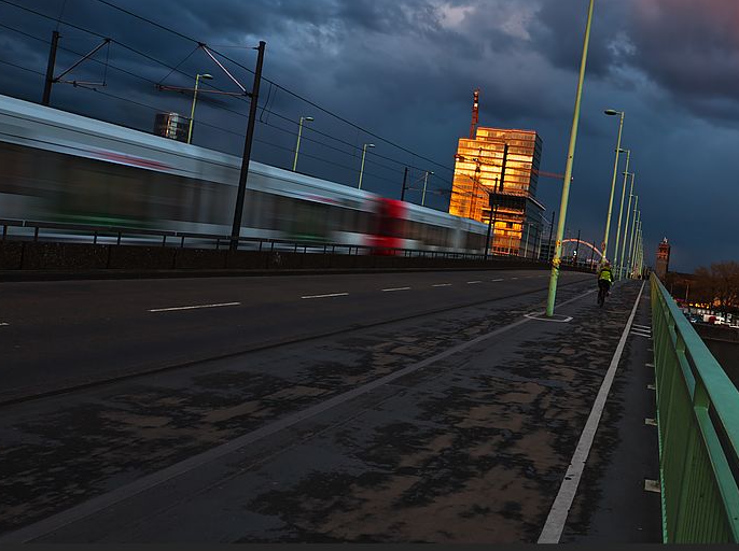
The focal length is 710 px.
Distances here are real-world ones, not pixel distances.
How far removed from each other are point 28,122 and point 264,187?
40.6ft

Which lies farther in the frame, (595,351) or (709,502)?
(595,351)

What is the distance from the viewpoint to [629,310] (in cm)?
2545

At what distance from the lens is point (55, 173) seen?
2019cm

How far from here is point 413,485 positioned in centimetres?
513

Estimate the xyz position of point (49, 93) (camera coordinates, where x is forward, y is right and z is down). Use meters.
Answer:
(26.59, -11.98, -6.83)

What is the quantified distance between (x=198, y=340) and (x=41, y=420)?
15.9 feet

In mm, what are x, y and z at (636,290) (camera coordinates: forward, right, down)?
(46449, 17452, 950)

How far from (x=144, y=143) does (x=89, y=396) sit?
59.1 feet

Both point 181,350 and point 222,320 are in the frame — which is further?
point 222,320

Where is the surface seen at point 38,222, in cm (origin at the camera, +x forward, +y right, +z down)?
(1993, -925, -149)

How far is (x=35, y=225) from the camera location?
18.9m

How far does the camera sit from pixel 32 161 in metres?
19.5

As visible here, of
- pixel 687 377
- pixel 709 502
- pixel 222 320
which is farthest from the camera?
pixel 222 320

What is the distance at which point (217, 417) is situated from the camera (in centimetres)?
670

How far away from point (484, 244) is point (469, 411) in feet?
205

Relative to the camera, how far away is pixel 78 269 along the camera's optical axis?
63.3 ft

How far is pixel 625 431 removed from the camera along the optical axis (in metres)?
7.48

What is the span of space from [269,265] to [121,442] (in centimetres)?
2257

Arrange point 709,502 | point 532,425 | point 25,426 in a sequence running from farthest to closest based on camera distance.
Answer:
point 532,425, point 25,426, point 709,502

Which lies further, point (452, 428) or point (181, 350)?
point (181, 350)

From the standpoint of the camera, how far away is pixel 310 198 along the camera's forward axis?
3469 cm
